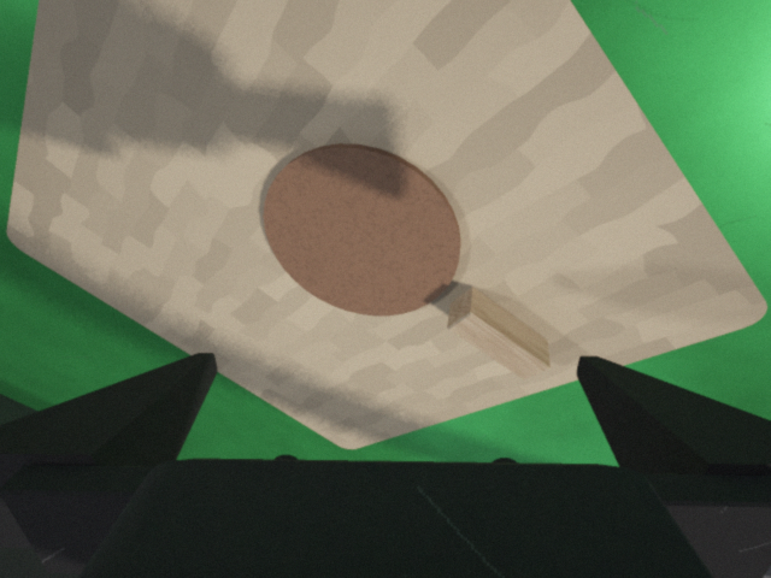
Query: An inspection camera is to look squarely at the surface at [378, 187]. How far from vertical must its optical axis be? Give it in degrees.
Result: 0
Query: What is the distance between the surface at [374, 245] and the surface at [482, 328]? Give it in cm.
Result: 6.5
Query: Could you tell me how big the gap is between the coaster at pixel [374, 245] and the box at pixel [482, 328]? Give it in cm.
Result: 0.9
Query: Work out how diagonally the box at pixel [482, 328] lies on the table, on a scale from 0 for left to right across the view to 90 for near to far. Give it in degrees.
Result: 35
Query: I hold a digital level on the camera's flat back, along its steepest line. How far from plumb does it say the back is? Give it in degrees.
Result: 46
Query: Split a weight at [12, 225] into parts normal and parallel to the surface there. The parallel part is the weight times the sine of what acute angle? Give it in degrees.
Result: 2
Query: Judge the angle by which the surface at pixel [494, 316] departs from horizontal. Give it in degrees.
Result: 90
